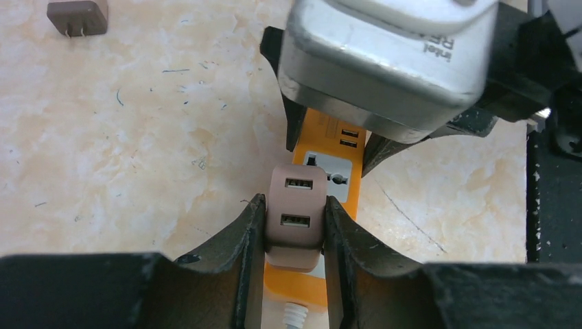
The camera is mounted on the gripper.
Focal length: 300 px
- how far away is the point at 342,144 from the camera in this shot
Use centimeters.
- Around 21.4cm.
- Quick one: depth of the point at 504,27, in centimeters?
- Somewhere near 6.1cm.
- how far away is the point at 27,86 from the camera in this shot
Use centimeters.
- It's about 25.8cm away.
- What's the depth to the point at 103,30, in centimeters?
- I'd estimate 28.7cm.
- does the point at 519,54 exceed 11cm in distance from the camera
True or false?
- false
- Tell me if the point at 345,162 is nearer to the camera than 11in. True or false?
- true
